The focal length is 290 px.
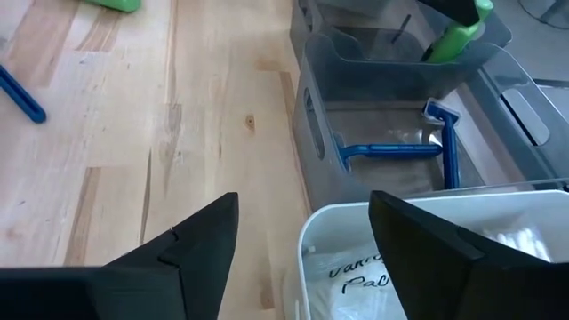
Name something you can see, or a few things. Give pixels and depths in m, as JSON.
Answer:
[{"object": "white bin", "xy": [347, 233], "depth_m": 0.169}, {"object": "dark bin", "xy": [449, 40], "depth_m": 0.278}]

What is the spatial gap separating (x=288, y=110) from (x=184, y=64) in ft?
0.378

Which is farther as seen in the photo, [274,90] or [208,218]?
[274,90]

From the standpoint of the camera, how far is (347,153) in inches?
9.80

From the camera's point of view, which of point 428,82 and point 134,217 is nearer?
point 134,217

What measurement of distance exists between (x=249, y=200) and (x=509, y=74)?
0.260 m

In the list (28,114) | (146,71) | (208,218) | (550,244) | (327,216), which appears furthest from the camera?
(146,71)

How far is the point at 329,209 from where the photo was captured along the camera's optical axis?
0.147 m

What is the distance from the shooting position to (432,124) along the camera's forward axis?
30.8 centimetres

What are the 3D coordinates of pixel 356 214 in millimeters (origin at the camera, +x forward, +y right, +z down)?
(157, 40, 30)

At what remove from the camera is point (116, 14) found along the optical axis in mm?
310

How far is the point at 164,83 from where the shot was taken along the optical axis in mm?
274

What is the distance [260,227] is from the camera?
22.0cm

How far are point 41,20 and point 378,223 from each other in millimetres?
367

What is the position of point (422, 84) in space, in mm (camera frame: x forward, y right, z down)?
(293, 142, -75)

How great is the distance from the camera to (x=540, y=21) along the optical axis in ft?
8.010

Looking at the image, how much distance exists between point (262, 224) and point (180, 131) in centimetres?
10.8

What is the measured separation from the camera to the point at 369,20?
37.9cm
